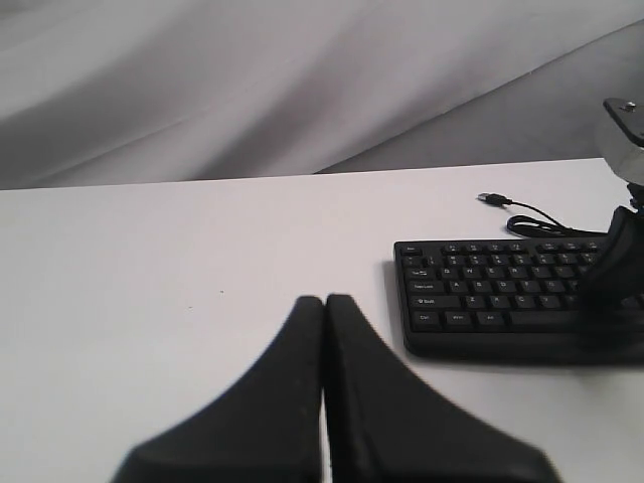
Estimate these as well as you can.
Query: Give the depth of the spot at pixel <247, 30> relative to the camera. Give it in cm. A rough figure will do. Digits only.
Result: 68
Query: How far away does the spot at pixel <595, 267> sit from the point where this was shot in cm? A rough figure will do. Digits only.
Result: 36
Query: What's the z-distance of the spot at pixel <529, 374> from the camera in cm? A rough figure will do. Digits only.
Result: 35
Query: From the camera, how far is the spot at pixel <436, 83> in cm? A rough figure will do. Digits only.
Result: 77
Query: Find how much deeper the spot at pixel <543, 27> is than the spot at pixel <27, 17> in this image. Give it in cm. A rough figure will do. Digits only.
Result: 10
Query: how far the spot at pixel <247, 30> from the spot at pixel <529, 374>
Give it in cm. A rough figure will do. Digits only.
Result: 55
Query: Between the spot at pixel <543, 27> and the spot at pixel <595, 267>, how far is it in cm? A rough figure will do. Digits only.
Result: 51
Query: How far back from the lens is the spot at pixel <256, 244> in cm? A rough figure will do. Digits only.
Result: 52
